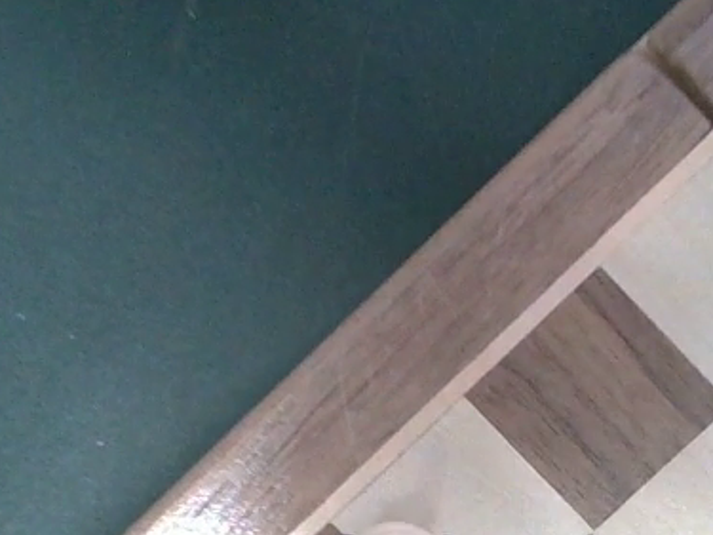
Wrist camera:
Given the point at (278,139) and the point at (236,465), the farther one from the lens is the point at (278,139).
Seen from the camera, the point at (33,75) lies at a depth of 15 centimeters.
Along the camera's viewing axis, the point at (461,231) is 12 centimeters out.
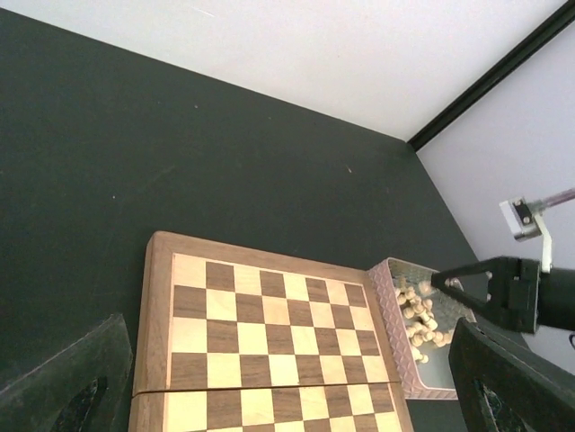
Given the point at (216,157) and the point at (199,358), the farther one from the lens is the point at (216,157).
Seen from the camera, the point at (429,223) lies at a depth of 72 centimeters.
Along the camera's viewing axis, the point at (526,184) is 74 centimeters out.
